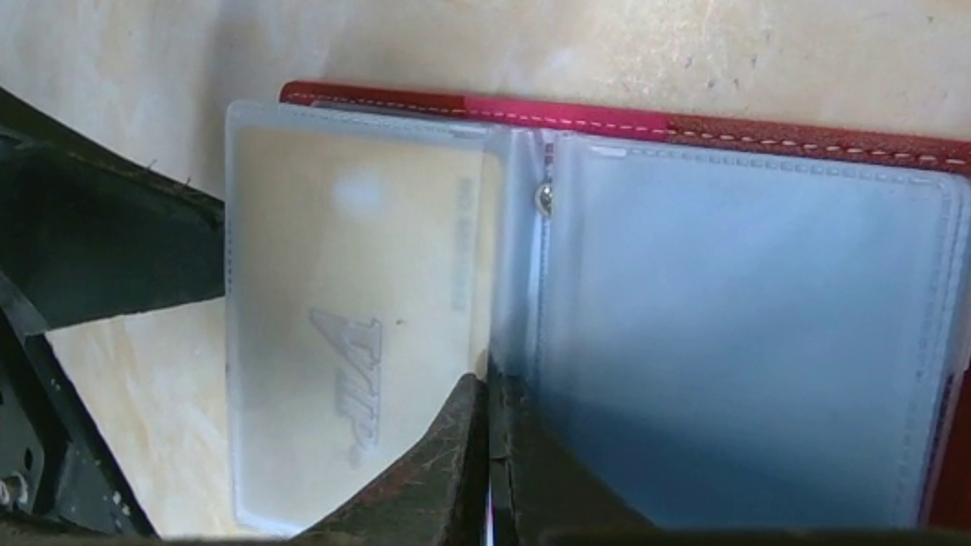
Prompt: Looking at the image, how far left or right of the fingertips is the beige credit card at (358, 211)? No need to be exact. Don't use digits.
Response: Three centimetres to the left

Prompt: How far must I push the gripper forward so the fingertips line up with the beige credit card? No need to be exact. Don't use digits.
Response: Three centimetres

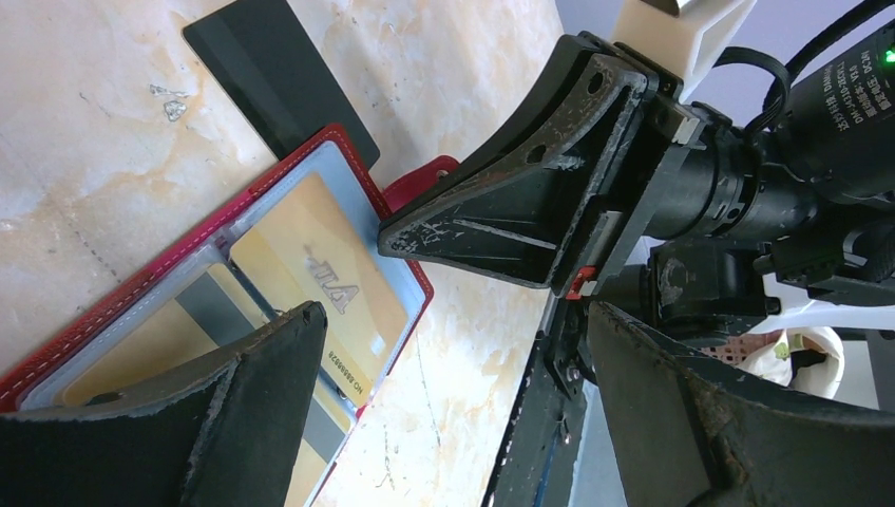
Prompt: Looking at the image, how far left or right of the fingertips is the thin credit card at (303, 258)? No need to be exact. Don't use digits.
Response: Six centimetres to the left

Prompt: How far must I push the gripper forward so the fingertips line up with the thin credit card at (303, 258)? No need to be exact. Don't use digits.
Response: Three centimetres

